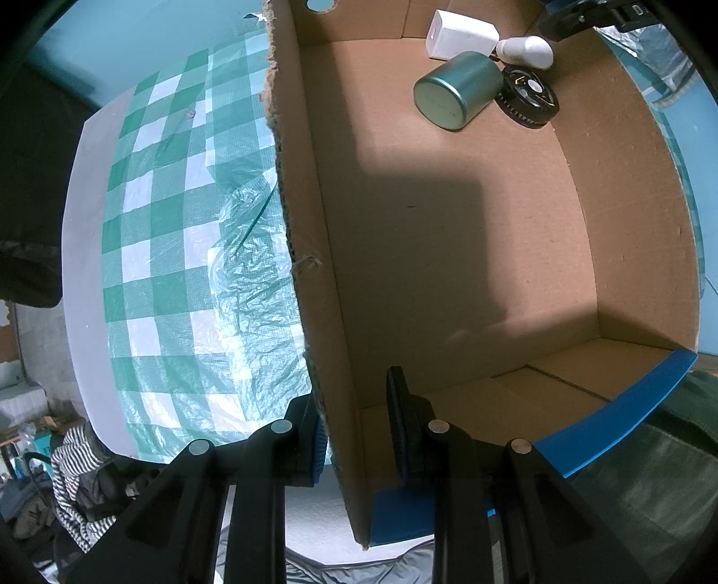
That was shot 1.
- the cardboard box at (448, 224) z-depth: 0.171m
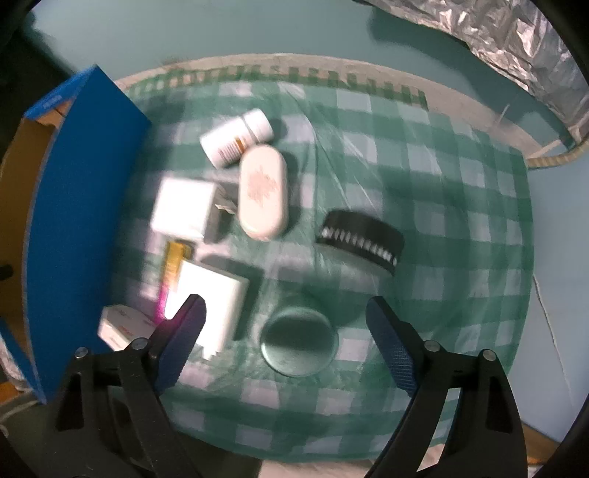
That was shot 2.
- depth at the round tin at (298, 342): 0.113m
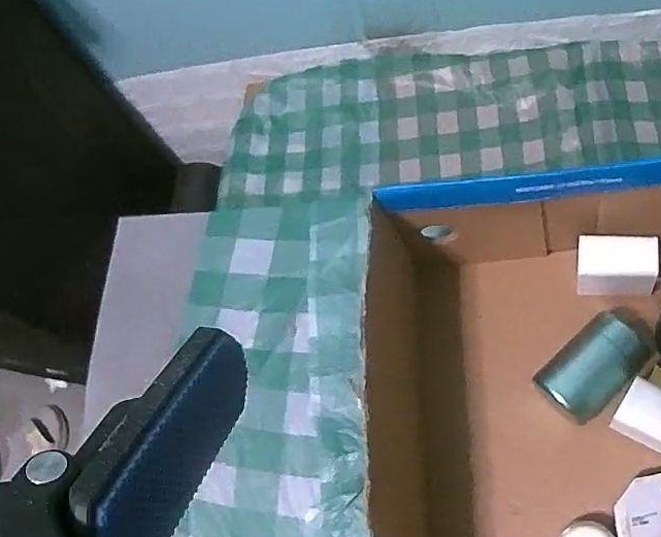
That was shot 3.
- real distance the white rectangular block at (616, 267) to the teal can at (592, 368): 0.065m
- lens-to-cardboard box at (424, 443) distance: 0.408m
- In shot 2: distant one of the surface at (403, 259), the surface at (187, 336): the surface at (403, 259)
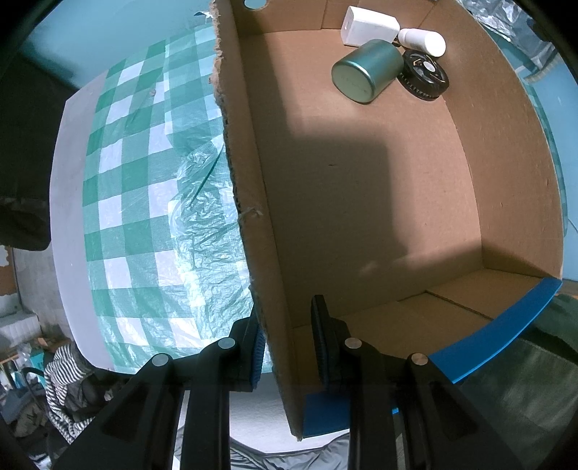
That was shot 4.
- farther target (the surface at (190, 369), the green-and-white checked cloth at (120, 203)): the green-and-white checked cloth at (120, 203)
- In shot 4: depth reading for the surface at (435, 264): 0.175m
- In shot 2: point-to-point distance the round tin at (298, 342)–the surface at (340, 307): 0.073m
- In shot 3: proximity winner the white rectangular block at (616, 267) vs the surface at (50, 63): the white rectangular block at (616, 267)
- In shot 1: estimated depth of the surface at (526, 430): 0.097m
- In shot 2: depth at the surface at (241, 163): 0.169m
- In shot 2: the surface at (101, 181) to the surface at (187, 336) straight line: 0.177m
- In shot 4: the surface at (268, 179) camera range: 0.168m
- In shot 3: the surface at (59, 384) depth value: 1.405m
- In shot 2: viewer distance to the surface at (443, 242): 0.175m
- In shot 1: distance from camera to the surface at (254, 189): 0.166m
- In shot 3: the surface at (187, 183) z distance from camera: 1.278m
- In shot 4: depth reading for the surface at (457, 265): 0.176m
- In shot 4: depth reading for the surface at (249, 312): 0.175m
